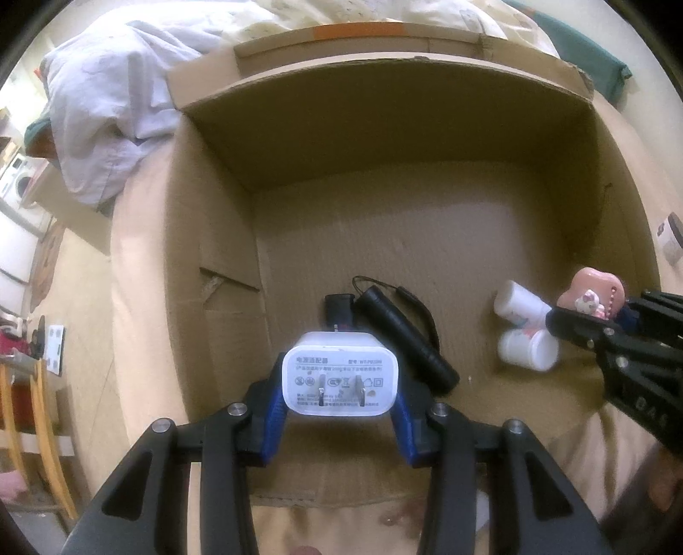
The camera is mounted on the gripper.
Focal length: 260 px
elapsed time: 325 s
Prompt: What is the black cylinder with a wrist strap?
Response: It looks like a flashlight.

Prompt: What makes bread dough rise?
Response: Yeast

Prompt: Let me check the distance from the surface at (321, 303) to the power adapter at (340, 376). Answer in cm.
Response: 9.5 cm

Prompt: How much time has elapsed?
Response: 325 seconds

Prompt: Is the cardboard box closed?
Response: No, the box is open at the top.

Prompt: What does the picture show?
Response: A gripper holds a white power adapter over an open cardboard box containing a black flashlight and small white bottles, while another gripper at the right holds a pink item.

